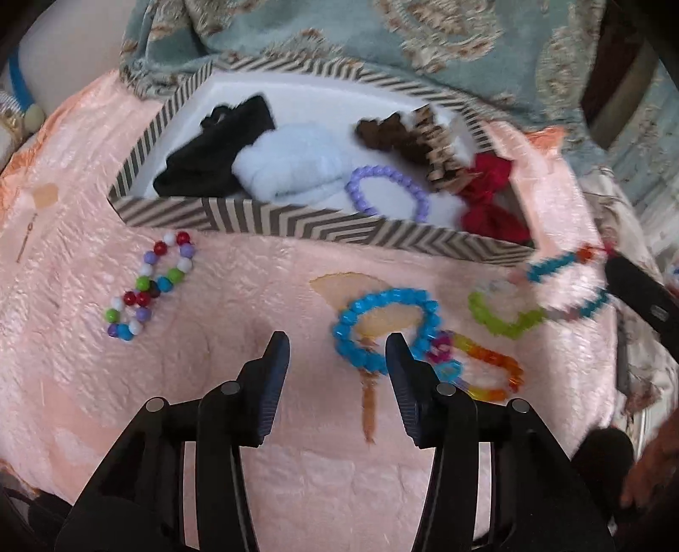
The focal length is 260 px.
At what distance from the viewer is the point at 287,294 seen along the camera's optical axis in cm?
15.4

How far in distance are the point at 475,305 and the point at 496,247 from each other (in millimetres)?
47

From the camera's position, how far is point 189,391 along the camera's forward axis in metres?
0.117

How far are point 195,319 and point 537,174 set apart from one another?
420mm

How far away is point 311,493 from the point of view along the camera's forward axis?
0.105m

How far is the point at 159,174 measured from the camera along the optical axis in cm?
11.8

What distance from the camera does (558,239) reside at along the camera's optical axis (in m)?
0.242

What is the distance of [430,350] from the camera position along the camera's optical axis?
5.95 inches

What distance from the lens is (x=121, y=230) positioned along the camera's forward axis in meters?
0.145

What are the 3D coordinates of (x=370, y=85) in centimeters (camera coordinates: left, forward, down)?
(-4.1, 25.2, -23.2)

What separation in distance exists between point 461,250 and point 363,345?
10.0cm

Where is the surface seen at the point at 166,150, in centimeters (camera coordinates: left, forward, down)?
(15.2, 17.8, -11.4)

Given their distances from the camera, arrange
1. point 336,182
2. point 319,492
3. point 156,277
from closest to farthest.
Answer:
point 319,492 → point 156,277 → point 336,182

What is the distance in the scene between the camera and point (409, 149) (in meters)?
0.206

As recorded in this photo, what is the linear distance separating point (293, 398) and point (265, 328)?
4.2cm

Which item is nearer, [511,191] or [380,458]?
[380,458]

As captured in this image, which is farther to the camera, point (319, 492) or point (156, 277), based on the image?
point (156, 277)
